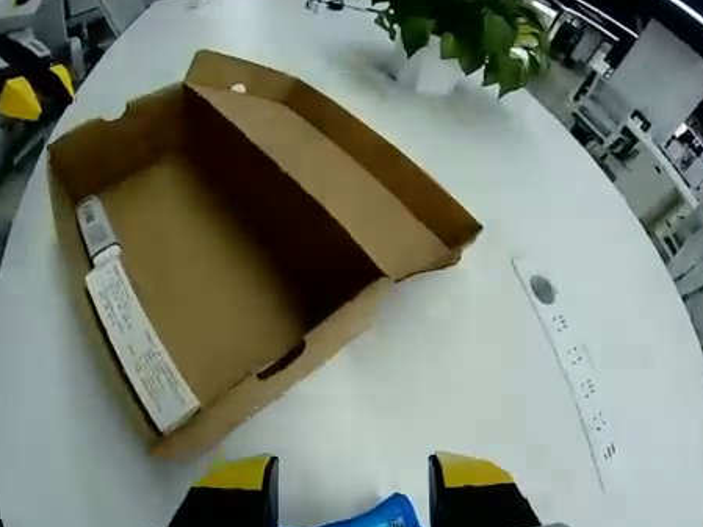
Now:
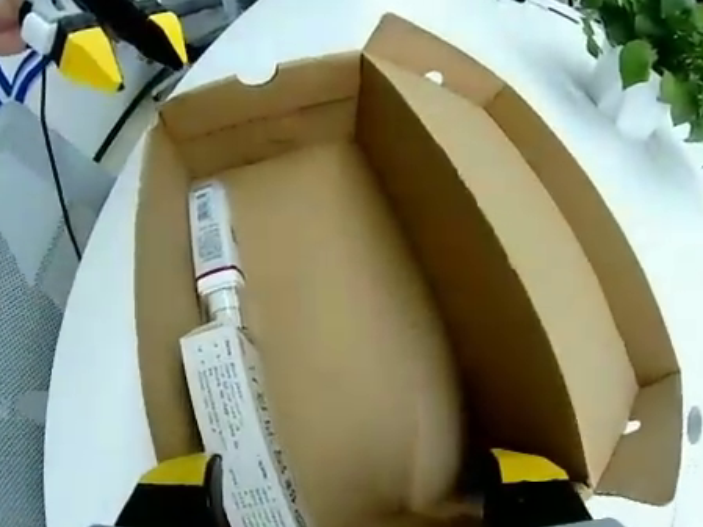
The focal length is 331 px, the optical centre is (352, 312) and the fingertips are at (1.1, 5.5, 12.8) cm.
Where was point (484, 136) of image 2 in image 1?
[284, 122]
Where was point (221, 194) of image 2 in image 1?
[99, 204]
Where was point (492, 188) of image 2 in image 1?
[293, 157]
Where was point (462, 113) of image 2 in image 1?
[265, 110]
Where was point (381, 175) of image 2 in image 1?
[210, 168]
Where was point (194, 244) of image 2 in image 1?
[87, 238]
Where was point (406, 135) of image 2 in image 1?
[224, 135]
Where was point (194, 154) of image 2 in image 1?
[75, 180]
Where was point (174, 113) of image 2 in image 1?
[60, 150]
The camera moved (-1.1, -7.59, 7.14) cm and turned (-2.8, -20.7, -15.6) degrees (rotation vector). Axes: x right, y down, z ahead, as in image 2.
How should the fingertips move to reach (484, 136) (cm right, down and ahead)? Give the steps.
Same point in image 1: (284, 122)
Lens distortion: too large to triangulate
Depth by eye ~ 20.2 cm
Right of the camera ~ 9.6 cm
Down from the camera ~ -12.8 cm
Offset = (right, down, depth) - fingertips = (9.6, -12.8, 20.2) - (1.1, 5.5, 12.8) = (8.5, -18.3, 7.4) cm
Between the fingers? no
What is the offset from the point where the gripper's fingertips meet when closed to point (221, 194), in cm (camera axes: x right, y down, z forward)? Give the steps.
Same point in image 1: (99, 204)
Lens distortion: too large to triangulate
Depth by eye ~ 20.9 cm
Right of the camera ~ -9.2 cm
Down from the camera ~ -8.3 cm
Offset = (right, down, depth) - fingertips = (-9.2, -8.3, 20.9) - (1.1, 5.5, 12.8) = (-10.3, -13.8, 8.1) cm
Between the fingers? no
